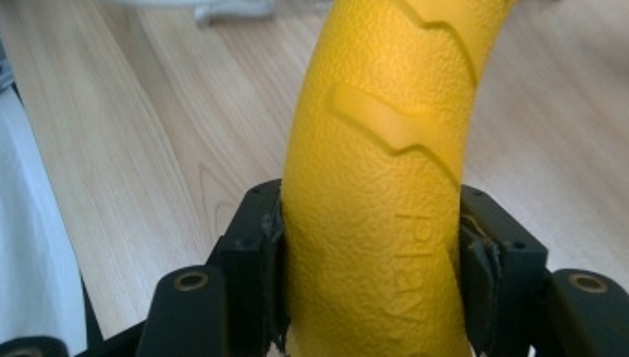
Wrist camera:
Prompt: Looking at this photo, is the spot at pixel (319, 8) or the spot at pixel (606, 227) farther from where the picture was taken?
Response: the spot at pixel (319, 8)

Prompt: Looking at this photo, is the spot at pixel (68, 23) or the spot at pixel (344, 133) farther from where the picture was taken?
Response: the spot at pixel (68, 23)

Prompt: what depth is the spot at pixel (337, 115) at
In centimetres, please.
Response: 7.6 cm

